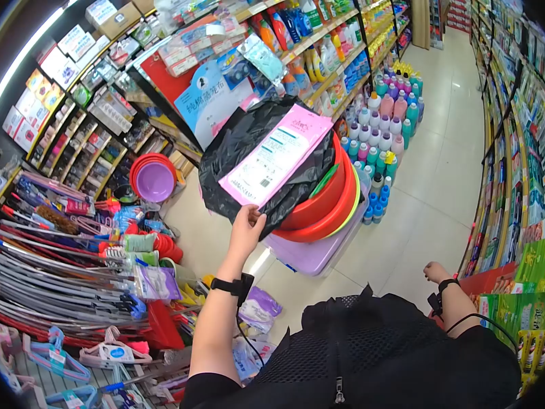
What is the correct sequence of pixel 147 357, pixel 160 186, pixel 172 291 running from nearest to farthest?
pixel 147 357
pixel 172 291
pixel 160 186

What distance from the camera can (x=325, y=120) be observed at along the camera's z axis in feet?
2.135

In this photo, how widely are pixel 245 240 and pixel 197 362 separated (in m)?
0.276

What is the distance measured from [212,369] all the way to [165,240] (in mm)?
1714

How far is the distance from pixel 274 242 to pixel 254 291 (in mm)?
592

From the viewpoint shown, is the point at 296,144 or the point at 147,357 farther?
the point at 147,357

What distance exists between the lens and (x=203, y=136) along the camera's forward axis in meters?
0.654

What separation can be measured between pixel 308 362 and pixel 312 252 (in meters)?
0.781

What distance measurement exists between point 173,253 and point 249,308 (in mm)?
908

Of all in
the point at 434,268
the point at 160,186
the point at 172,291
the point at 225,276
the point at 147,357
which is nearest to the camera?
the point at 225,276

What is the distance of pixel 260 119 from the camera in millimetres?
736

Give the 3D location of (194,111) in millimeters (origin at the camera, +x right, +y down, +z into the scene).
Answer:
(-244, -291, 576)

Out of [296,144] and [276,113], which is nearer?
[296,144]

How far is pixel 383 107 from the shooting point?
1.428 m

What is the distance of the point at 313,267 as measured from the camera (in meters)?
0.983

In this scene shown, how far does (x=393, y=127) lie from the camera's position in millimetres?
1331

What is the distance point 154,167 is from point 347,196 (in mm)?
2178

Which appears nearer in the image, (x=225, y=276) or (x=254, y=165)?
(x=225, y=276)

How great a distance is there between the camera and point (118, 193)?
2068 mm

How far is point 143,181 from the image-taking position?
2108 mm

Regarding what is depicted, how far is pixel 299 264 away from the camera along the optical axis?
1.011 meters

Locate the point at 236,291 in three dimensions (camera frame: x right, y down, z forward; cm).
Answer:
(-7.6, 18.6, 41.8)

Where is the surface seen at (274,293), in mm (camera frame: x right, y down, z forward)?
(19, 659, 1462)
